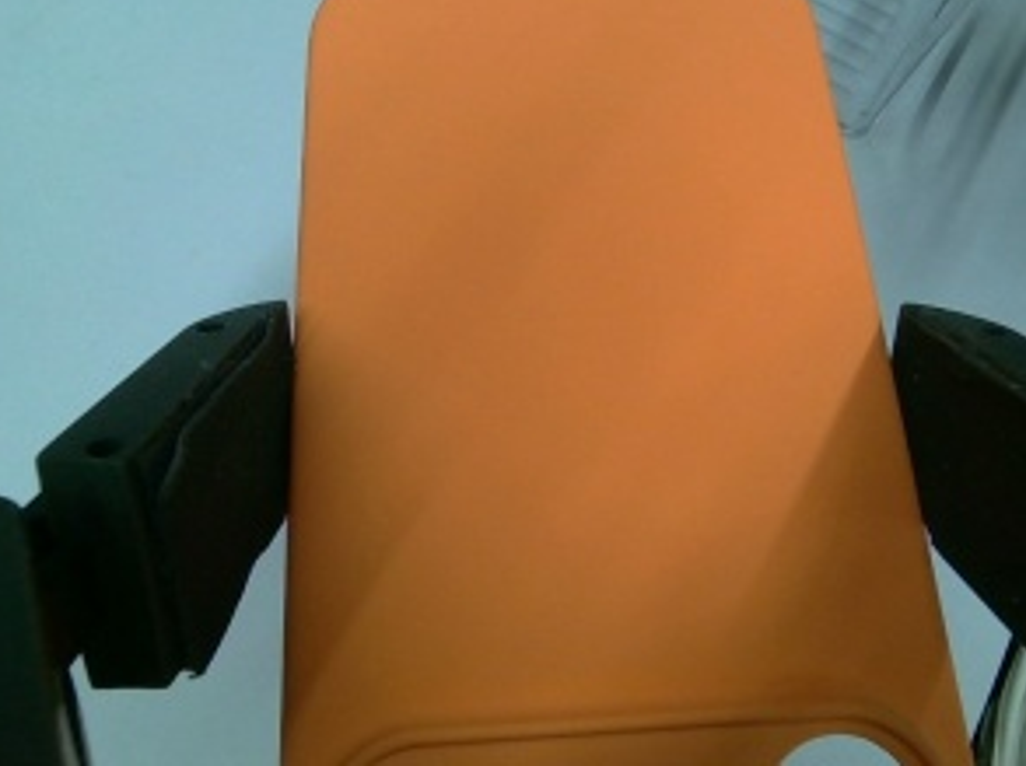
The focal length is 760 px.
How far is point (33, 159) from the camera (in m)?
0.24
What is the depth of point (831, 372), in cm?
8.9
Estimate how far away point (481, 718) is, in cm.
7.9
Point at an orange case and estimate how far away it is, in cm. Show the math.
Location: (611, 582)
Endpoints: (299, 356), (884, 356)
Apparent size = 884 − 299 = 585 px
Real size ≈ 6.9 cm
Depth = focal length × real size ÷ apparent size = 760 × 6.9 ÷ 585 = 9.0 cm
